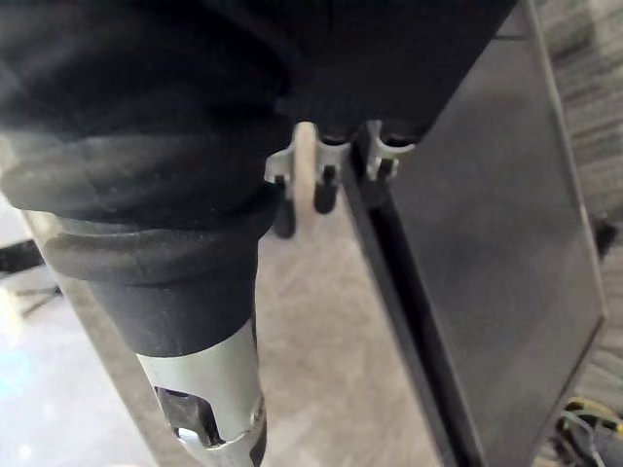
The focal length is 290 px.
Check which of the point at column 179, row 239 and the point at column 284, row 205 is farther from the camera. point at column 284, row 205
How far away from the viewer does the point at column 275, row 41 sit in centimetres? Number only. 4.5
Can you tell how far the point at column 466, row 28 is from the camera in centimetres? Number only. 5.3
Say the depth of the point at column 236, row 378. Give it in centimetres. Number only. 7.9
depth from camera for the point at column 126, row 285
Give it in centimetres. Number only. 5.7
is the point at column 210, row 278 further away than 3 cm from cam Yep.
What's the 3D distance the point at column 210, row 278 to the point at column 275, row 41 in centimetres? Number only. 4.5
